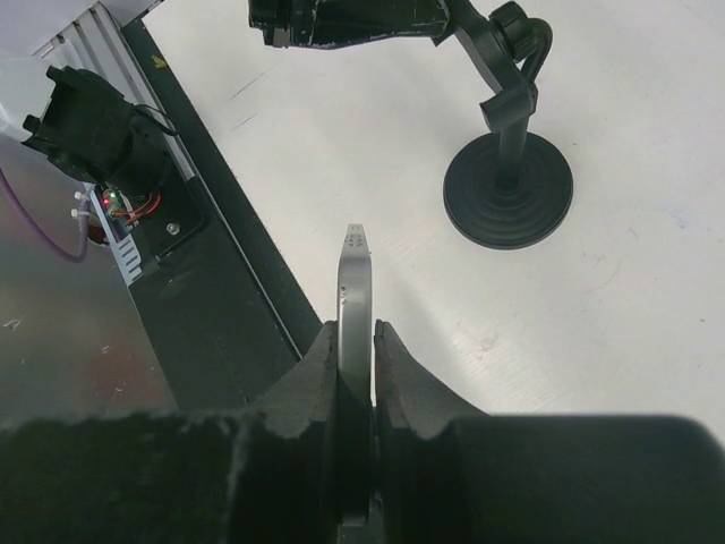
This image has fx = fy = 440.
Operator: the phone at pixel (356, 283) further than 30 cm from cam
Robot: nope
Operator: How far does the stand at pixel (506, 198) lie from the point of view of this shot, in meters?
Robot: 0.383 m
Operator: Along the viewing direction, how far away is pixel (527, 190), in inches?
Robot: 15.0 in
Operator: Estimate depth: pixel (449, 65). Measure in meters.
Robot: 0.450 m
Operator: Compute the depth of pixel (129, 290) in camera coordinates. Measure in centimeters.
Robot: 47.3 cm
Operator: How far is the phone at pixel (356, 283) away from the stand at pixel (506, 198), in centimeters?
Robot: 31.0 cm
